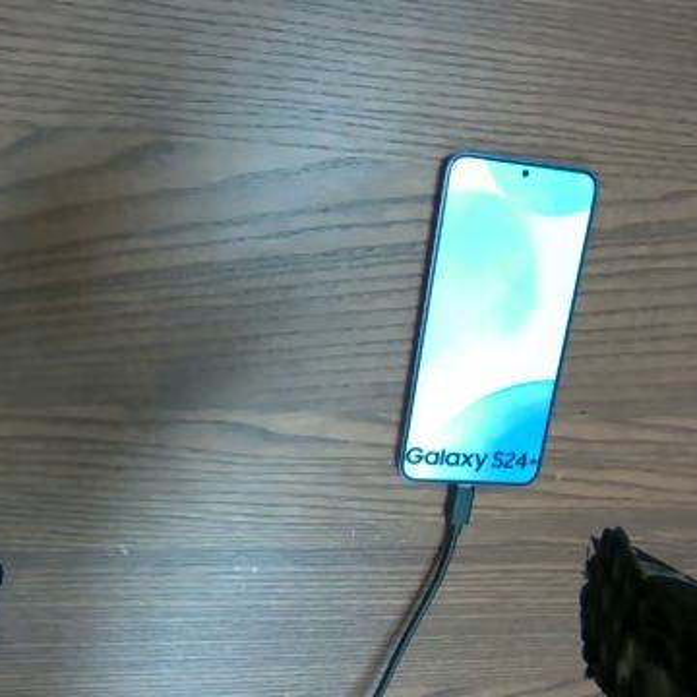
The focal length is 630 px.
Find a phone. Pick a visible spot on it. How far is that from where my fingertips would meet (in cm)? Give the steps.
Where the fingertips would meet: at (290, 572), depth ~ 9.5 cm
Phone: at (508, 254), depth ~ 29.3 cm
Forward = object depth - fingertip depth = 29.3 - 9.5 = 19.8 cm
Right of the fingertips ~ 10.0 cm
Down from the fingertips ~ -7.8 cm
Distance = sqrt(forward**2 + right**2 + down**2) = sqrt(19.8**2 + 10.0**2 + (-7.8)**2) = 23.5 cm
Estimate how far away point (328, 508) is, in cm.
31.8
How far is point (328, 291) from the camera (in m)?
0.293
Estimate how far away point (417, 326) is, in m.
0.303
